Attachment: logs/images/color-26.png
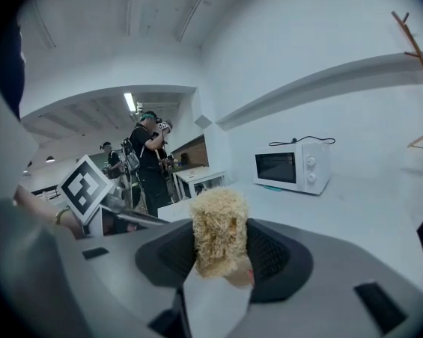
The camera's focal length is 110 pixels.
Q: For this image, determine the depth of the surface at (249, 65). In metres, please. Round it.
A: 0.88 metres
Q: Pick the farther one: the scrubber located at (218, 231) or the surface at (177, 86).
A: The surface at (177, 86)
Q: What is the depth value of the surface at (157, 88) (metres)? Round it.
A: 1.43 metres
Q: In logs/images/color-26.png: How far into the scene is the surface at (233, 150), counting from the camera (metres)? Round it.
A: 1.64 metres
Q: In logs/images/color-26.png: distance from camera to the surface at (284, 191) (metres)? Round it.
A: 0.54 metres
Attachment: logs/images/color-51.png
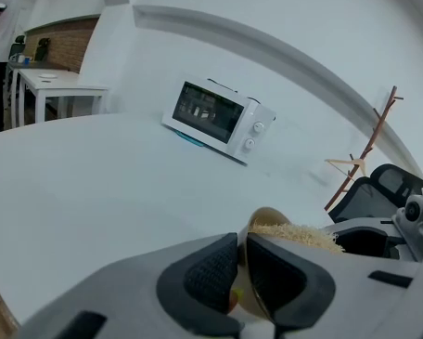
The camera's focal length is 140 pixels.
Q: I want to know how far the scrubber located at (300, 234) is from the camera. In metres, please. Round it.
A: 0.10 metres
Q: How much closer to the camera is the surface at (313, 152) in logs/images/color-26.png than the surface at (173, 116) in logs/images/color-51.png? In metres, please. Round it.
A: 0.20 metres
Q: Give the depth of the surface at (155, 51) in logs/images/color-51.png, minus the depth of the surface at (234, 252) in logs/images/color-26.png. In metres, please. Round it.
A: 0.84 metres
